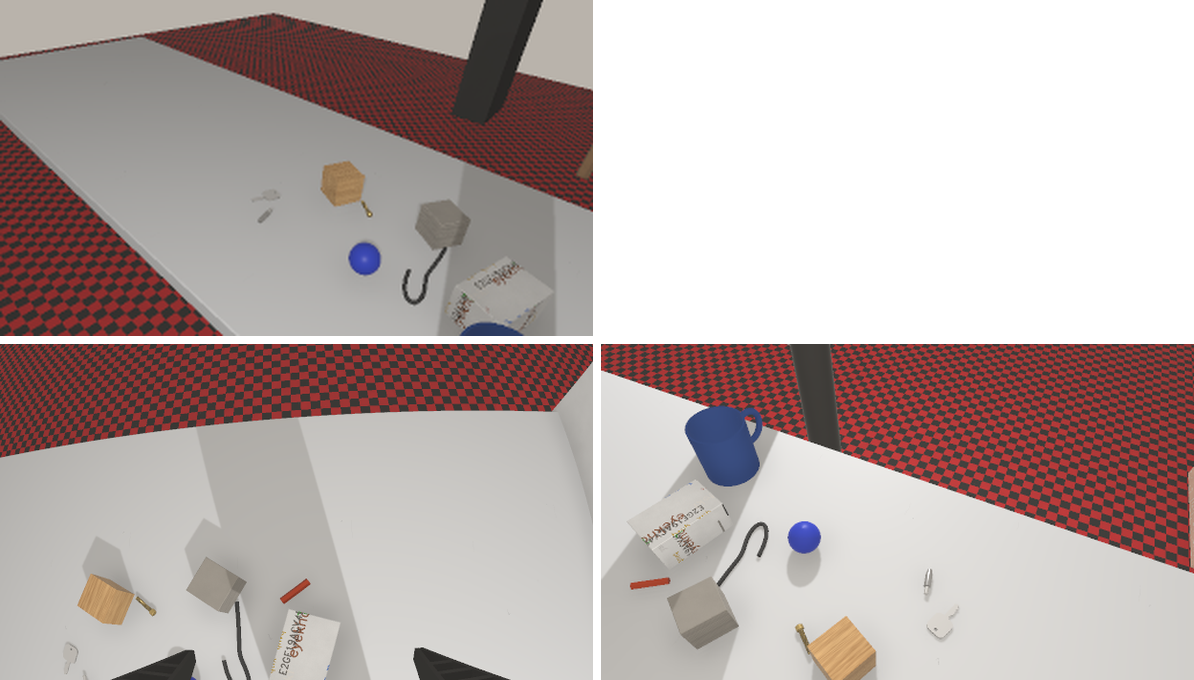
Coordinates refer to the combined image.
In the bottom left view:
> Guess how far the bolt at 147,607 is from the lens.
~47.3 cm
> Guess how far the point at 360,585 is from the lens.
~46.8 cm
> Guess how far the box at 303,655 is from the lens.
~39.9 cm
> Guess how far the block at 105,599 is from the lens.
~43.6 cm
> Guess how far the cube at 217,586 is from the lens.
~43.3 cm
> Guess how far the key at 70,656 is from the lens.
~45.9 cm
